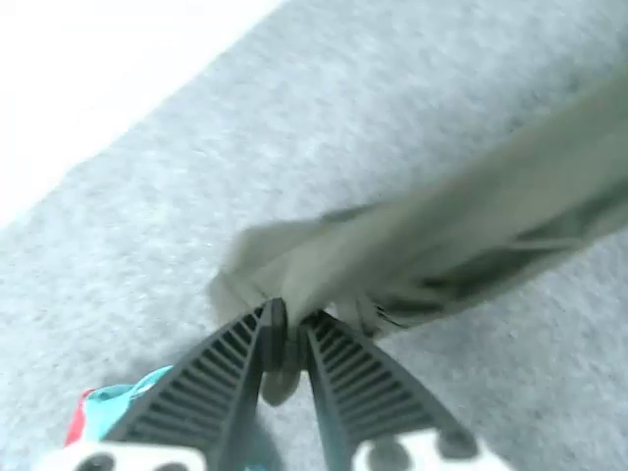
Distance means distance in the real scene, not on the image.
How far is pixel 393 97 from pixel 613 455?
30.8 centimetres

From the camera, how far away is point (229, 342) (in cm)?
11.2

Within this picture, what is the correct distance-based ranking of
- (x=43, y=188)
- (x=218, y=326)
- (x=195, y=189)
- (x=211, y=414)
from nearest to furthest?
(x=211, y=414), (x=218, y=326), (x=195, y=189), (x=43, y=188)

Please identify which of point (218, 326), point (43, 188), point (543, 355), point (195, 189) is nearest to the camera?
point (543, 355)

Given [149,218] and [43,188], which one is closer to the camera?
[149,218]

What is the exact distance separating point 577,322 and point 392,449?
281 millimetres

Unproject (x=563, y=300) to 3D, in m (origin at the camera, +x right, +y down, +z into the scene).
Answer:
(0.174, 0.044, 0.307)

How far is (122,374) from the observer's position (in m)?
0.382

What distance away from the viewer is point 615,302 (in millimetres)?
298

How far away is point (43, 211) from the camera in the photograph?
0.467m

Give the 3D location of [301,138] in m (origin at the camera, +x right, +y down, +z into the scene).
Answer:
(-0.010, -0.090, 0.407)

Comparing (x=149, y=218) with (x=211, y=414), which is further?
(x=149, y=218)

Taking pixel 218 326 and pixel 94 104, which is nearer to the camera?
pixel 218 326

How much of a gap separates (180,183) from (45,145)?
0.147 m

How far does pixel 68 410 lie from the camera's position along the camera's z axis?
15.17 inches

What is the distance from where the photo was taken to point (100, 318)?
15.97 inches

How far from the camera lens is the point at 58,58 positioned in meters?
0.390

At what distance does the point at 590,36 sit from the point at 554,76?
0.045 m

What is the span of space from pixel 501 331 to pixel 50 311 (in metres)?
0.399

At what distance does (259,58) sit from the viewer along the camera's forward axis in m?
0.450

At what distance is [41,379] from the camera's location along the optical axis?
40.3cm

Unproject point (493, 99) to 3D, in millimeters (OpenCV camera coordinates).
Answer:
(149, -113, 367)

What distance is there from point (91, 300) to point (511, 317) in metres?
0.360
